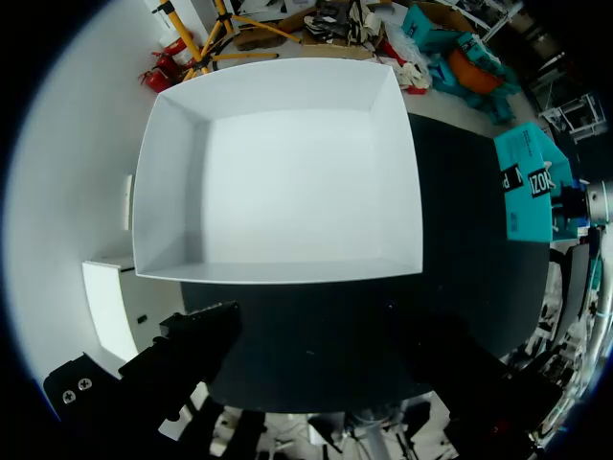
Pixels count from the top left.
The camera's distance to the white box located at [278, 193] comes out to 34 cm.
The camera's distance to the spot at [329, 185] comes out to 34 cm.
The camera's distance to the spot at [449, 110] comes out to 107 cm.
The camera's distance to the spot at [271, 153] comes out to 34 cm.
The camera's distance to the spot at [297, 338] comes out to 35 cm.
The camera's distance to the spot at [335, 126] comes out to 34 cm.
